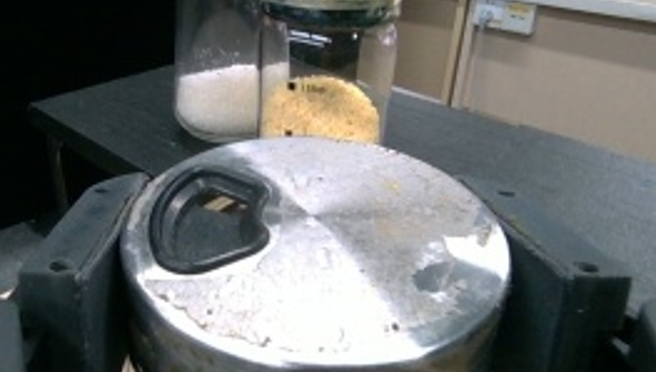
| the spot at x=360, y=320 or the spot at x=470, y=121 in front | the spot at x=360, y=320 |
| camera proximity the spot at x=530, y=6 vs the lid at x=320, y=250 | the lid at x=320, y=250 |
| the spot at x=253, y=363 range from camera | 64 mm |
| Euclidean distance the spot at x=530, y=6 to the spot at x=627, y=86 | 322 mm |
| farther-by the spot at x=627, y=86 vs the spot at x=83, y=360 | 1435 mm |
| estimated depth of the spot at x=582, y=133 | 1617 mm |
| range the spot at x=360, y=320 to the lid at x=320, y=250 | 13 mm |
